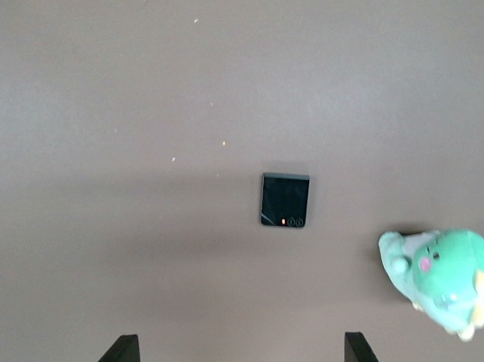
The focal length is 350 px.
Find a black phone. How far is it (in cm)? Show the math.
Location: (284, 200)
Opposite edges: (282, 226), (286, 174)
Span in pixels = sqrt((286 - 282)^2 + (226 - 174)^2) = 52 px
Actual span: about 8.2 cm
Depth = focal length * actual span / span in pixels = 350 * 8.2 / 52 = 55.2 cm
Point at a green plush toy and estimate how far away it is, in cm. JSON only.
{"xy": [448, 279], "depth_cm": 40.4}
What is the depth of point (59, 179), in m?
0.552
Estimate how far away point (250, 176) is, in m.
0.547
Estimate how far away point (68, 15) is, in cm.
49.9
